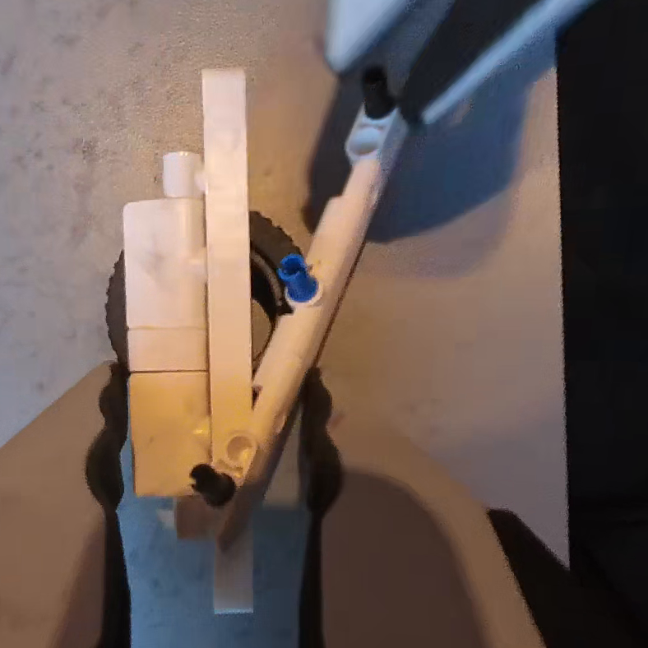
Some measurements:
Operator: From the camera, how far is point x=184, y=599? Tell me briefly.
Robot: Approximately 147 mm.
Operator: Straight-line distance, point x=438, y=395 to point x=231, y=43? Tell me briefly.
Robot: Roughly 93 mm.
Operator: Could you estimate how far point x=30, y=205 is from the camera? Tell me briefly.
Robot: 150 mm or so.
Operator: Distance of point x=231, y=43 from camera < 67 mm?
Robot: Nope.
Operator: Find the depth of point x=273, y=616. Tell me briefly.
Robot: 150 mm or so.
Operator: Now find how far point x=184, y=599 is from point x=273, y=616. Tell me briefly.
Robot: About 22 mm.
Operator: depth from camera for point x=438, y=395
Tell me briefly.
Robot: Point x=438, y=395 sits about 161 mm away.
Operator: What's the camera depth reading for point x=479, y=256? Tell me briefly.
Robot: Somewhere near 165 mm.
